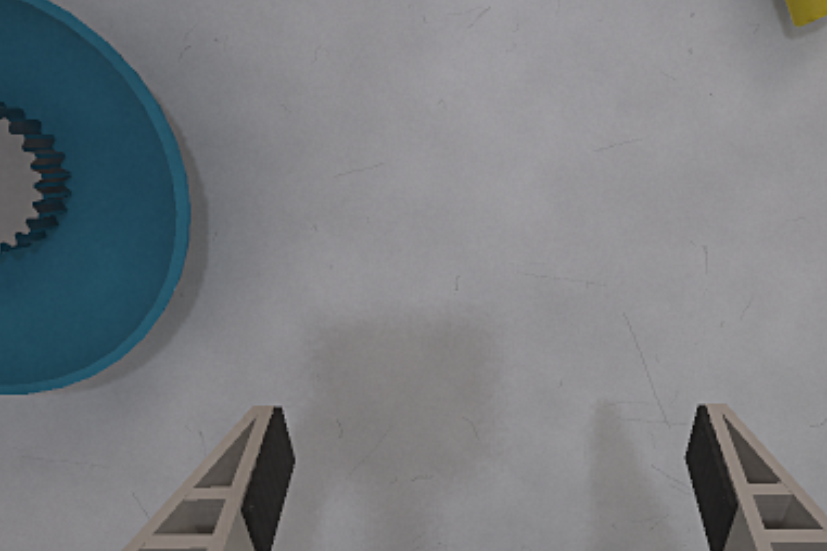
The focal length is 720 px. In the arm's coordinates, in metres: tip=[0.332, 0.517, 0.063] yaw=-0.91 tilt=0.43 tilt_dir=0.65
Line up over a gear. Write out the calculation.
Gear: at (5, 178)
Spot straight below the gripper: (490, 312)
Error right in the image ≈ -0.135 m
Error up in the image ≈ 0.043 m
Image right, in the arm's axes = (cos(yaw), sin(yaw)) = (cos(-0.91), sin(-0.91)) = (0.614, -0.790)
Image up, in the arm's axes = (-sin(yaw), cos(yaw)) = (0.790, 0.614)
Move = error right * image right + error up * image up = -0.135 * (0.614, -0.790) + 0.043 * (0.790, 0.614) = (-0.049, 0.133) m
Target = tip + move = (0.332, 0.517) + (-0.049, 0.133) = (0.283, 0.650) m
Distance to move = sqrt((-0.049)^2 + 0.133^2) = 0.142 m
Lined up before moving (within 0.02 m)? 0.142 >= 0.02, so no
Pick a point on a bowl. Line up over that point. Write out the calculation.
Bowl: at (111, 204)
Spot straight below the gripper: (490, 312)
Error right in the image ≈ -0.114 m
Error up in the image ≈ 0.034 m
Image right, in the arm's axes = (cos(yaw), sin(yaw)) = (cos(-0.91), sin(-0.91)) = (0.614, -0.790)
Image up, in the arm's axes = (-sin(yaw), cos(yaw)) = (0.790, 0.614)
Move = error right * image right + error up * image up = -0.114 * (0.614, -0.790) + 0.034 * (0.790, 0.614) = (-0.043, 0.111) m
Target = tip + move = (0.332, 0.517) + (-0.043, 0.111) = (0.289, 0.628) m
Distance to move = sqrt((-0.043)^2 + 0.111^2) = 0.119 m
Lined up before moving (within 0.02 m)? 0.119 >= 0.02, so no
